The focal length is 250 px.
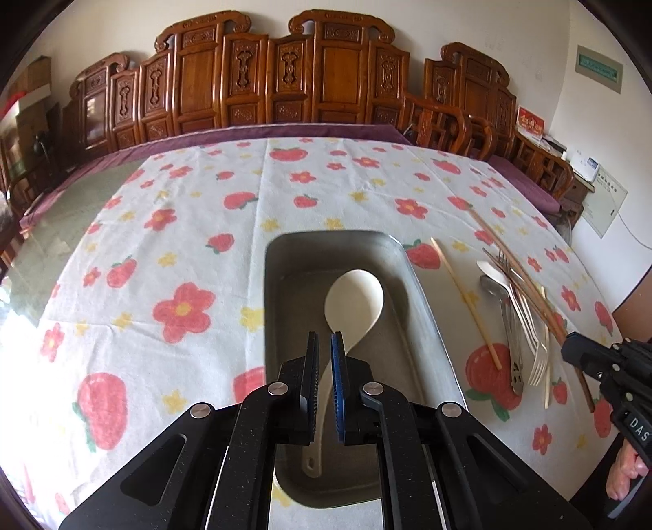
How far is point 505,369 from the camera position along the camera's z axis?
19.6 centimetres

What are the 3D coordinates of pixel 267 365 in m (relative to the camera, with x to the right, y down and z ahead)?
(-0.035, 0.054, 0.143)

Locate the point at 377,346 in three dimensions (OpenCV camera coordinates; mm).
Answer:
(46, 61, 211)

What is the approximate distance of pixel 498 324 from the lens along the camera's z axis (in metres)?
0.232

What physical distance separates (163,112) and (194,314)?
4.217 feet

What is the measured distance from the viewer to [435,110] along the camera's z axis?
0.747m

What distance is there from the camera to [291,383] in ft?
0.288

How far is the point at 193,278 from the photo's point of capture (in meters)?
0.244

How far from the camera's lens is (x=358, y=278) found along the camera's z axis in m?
0.220

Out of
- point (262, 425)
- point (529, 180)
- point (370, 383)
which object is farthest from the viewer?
point (529, 180)

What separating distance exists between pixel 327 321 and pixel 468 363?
14.3 centimetres

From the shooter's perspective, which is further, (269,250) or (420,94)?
(420,94)

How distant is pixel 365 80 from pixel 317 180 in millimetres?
974

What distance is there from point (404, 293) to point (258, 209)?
228mm

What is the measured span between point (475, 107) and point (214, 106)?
1.413 metres

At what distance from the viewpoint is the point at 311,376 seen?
0.294 feet

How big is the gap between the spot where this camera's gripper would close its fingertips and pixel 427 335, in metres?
0.091

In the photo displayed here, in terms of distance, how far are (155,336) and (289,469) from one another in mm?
168

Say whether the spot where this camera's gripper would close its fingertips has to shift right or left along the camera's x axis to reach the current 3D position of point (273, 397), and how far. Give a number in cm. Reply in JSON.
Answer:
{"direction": "left", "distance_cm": 1.7}

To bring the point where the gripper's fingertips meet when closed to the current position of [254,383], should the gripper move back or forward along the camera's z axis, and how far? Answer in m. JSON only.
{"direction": "forward", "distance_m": 0.050}

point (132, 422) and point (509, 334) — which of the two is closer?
point (132, 422)

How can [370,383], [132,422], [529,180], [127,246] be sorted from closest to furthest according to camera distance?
[370,383] < [132,422] < [127,246] < [529,180]

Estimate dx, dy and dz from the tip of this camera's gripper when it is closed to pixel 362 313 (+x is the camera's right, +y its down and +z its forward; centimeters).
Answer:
(3.1, -0.5, 7.6)

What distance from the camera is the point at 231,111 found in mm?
950

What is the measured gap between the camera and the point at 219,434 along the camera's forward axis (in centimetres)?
6.4

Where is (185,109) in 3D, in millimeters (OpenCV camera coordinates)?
(-692, -830, 888)

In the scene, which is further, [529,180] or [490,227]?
[529,180]
